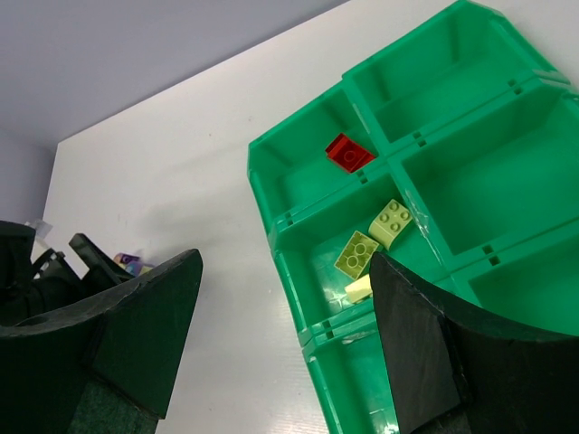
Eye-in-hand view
fingertips to the sorted yellow-green bricks (cm): 25
the sorted red brick left-right offset from the fingertips (cm): right: 6
fingers to the sorted red brick forward along the gripper's pointing direction (cm): 23
